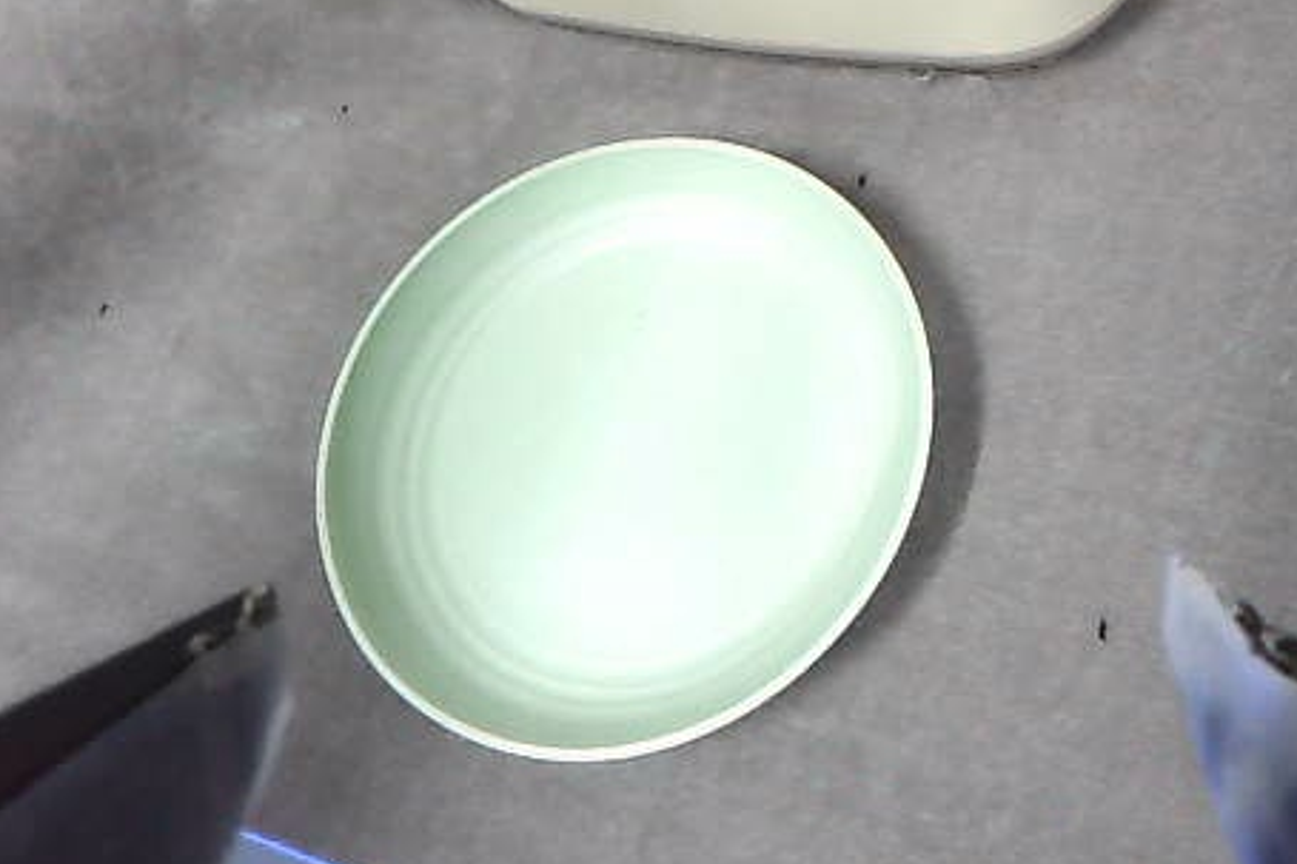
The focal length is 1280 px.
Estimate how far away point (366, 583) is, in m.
0.399
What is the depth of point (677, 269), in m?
0.432
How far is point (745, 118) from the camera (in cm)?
45.1
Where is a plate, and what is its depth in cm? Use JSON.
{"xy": [625, 449], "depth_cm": 41.0}
